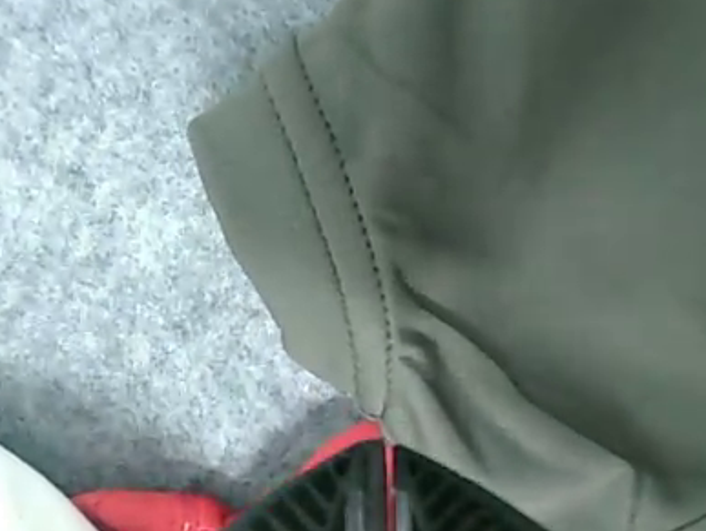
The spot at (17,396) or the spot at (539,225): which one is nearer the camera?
The spot at (539,225)
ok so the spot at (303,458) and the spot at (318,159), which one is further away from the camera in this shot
The spot at (303,458)
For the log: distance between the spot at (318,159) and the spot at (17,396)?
96 mm
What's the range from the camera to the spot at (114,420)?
195 mm
